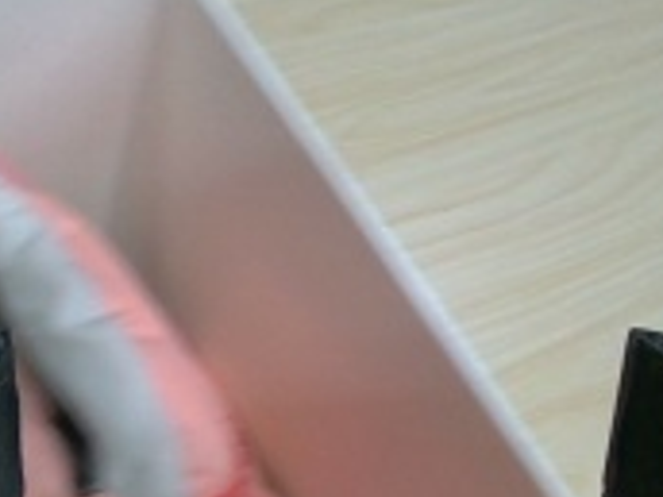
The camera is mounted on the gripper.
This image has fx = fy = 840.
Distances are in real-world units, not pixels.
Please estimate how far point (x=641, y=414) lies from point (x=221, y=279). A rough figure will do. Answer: Best guess: 169 mm.
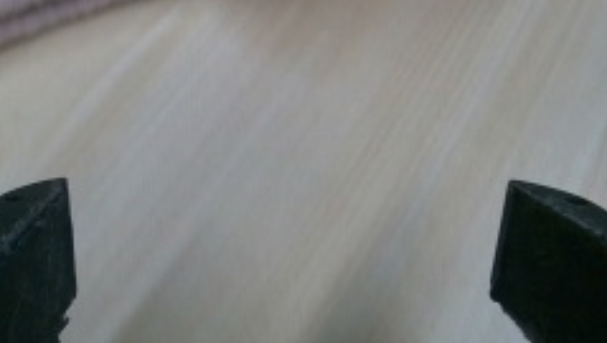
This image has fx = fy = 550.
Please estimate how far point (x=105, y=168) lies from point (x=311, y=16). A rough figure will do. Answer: Best guess: 77 mm.
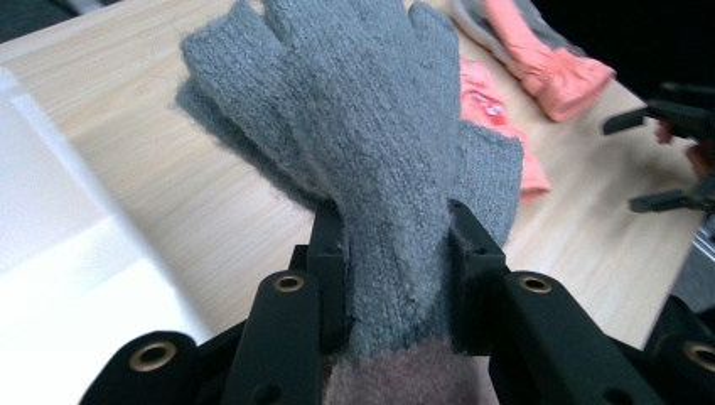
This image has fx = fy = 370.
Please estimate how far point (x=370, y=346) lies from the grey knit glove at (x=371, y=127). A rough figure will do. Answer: Best guess: 50 mm.
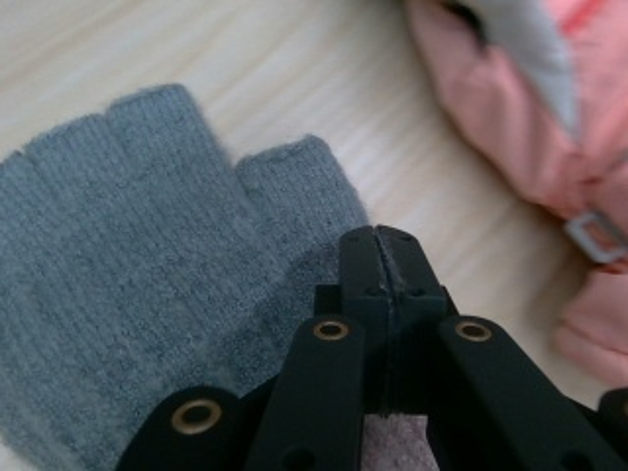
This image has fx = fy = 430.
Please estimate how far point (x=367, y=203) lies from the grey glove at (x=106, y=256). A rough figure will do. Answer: Best guess: 71 mm.
